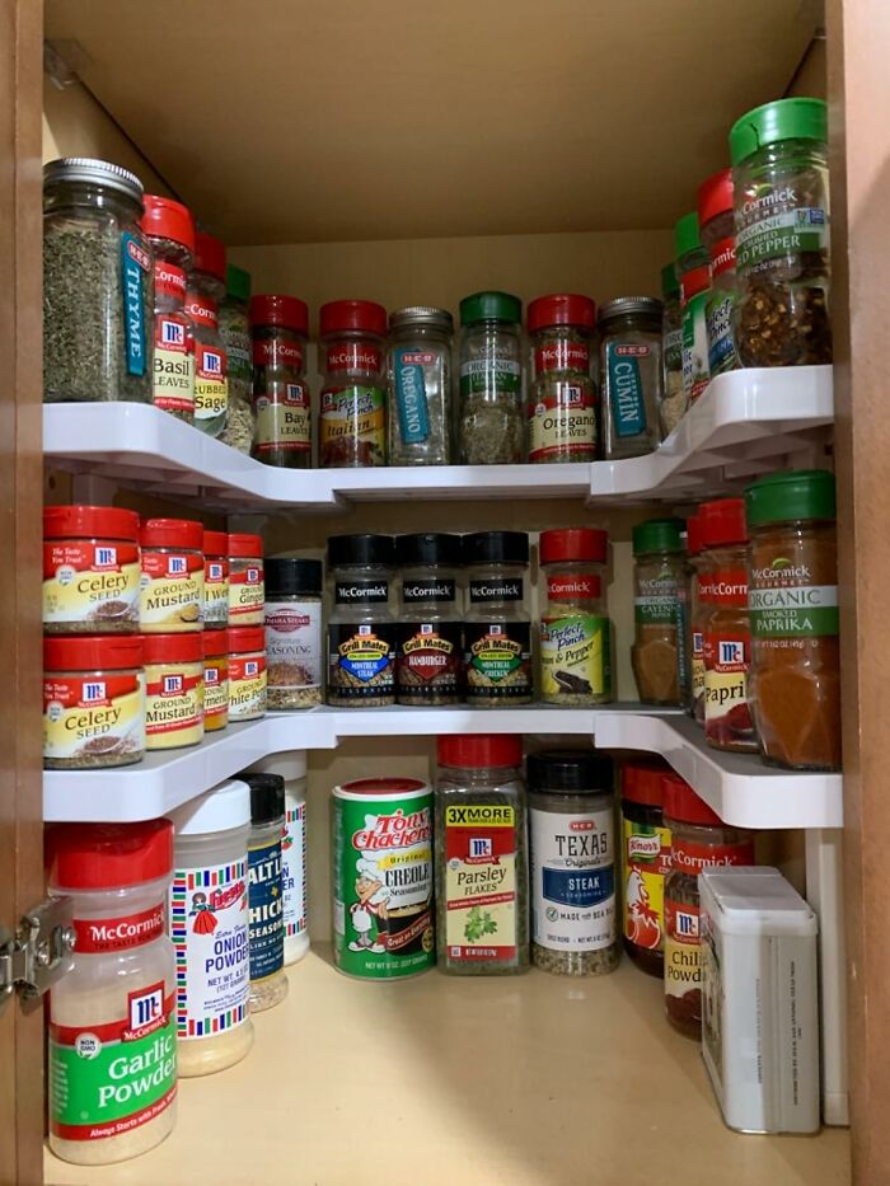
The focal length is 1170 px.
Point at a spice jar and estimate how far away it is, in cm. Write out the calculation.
Location: (112, 993)
Opposite edges: (107, 1163), (117, 825)
Apparent size = √((117 - 107)² + (1163 - 825)²) = 338 px
True size ≈ 14.7 cm
Distance from the camera = focal length · true size / apparent size = 1170 · 14.7 / 338 = 50.9 cm
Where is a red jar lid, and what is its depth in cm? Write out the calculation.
Location: (108, 854)
Opposite edges: (47, 859), (172, 849)
Apparent size = √((172 - 47)² + (859 - 849)²) = 125 px
True size ≈ 5.4 cm
Distance from the camera = focal length · true size / apparent size = 1170 · 5.4 / 125 = 50.5 cm
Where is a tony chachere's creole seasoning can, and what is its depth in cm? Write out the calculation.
Location: (382, 877)
Opposite edges: (382, 778), (384, 979)
Apparent size = √((384 - 382)² + (979 - 778)²) = 201 px
True size ≈ 11.8 cm
Distance from the camera = focal length · true size / apparent size = 1170 · 11.8 / 201 = 68.7 cm
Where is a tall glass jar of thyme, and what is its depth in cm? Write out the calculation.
Location: (94, 284)
Opposite edges: (89, 159), (102, 398)
Apparent size = √((102 - 89)² + (398 - 159)²) = 239 px
True size ≈ 10.4 cm
Distance from the camera = focal length · true size / apparent size = 1170 · 10.4 / 239 = 50.9 cm
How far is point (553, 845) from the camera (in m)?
0.682
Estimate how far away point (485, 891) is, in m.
0.682
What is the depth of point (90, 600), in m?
0.500
